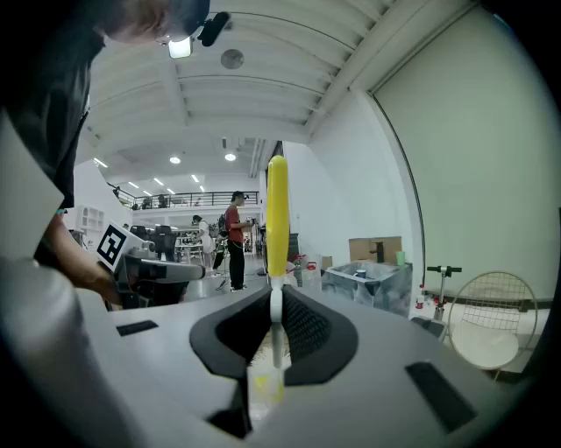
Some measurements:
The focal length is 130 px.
Pixel (312, 213) — depth, in cm? -> Roughly 218 centimeters from the viewpoint.
Depth reading at pixel (383, 159), in cm? -> The camera is 93 centimeters from pixel (383, 159).
So how far away from us is pixel (271, 155) in this picture, in cm? -> Roughly 512 centimeters from the viewpoint.
